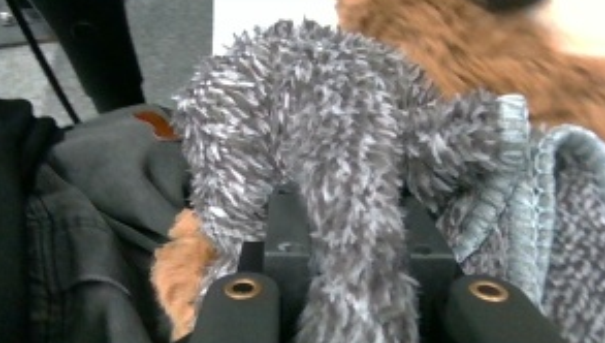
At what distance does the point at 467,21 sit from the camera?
0.443ft

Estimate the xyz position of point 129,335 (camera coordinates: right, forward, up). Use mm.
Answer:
(-96, 244, -91)

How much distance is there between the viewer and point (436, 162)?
0.09 metres

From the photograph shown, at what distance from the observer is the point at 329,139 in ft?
0.29

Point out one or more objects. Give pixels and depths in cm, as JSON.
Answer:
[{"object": "grey fuzzy garment", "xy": [343, 131], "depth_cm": 8.8}]

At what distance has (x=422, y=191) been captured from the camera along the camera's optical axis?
0.10 metres

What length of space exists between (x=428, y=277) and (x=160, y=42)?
3.998 ft

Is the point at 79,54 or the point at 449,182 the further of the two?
the point at 79,54

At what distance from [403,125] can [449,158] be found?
1.2 cm

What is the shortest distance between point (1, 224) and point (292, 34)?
0.578 feet

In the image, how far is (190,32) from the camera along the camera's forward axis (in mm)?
1174

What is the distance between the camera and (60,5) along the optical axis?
37.7cm

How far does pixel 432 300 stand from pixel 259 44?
77 mm

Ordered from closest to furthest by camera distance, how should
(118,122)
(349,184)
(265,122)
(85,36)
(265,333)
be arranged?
(265,333) < (349,184) < (265,122) < (118,122) < (85,36)

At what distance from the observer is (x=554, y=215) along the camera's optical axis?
0.09 m

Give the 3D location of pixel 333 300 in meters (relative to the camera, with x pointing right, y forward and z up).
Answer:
(0.005, 0.070, -0.020)

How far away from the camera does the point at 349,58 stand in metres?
0.10

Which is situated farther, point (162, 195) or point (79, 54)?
point (79, 54)
